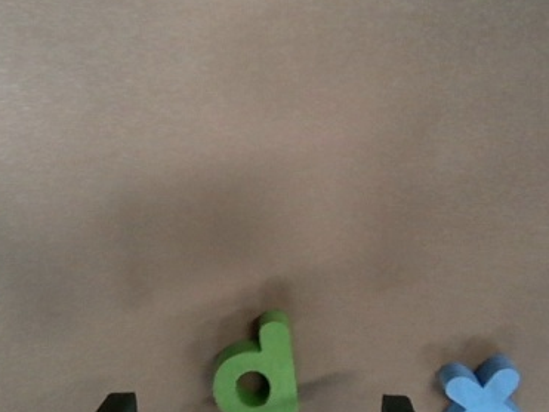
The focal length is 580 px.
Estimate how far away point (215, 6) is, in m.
0.14
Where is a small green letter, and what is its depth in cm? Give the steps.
Pixel: (267, 356)
Edge pixels: (217, 372), (293, 363)
Span in the image = √((293 - 217)² + (372 - 363)²) = 77 px
Physical span ≈ 2.2 cm
Depth = focal length · physical span / span in the image = 580 · 2.2 / 77 = 16.6 cm
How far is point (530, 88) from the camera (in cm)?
15.2
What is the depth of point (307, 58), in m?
0.15
